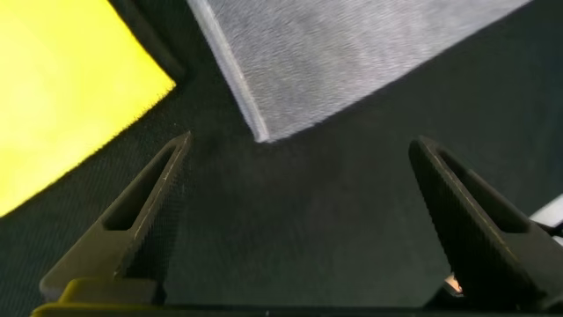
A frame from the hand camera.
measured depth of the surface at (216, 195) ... 162 mm
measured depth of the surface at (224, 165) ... 160 mm
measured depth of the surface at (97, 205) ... 142 mm
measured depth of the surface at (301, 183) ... 178 mm
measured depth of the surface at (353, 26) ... 163 mm
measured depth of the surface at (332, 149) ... 181 mm
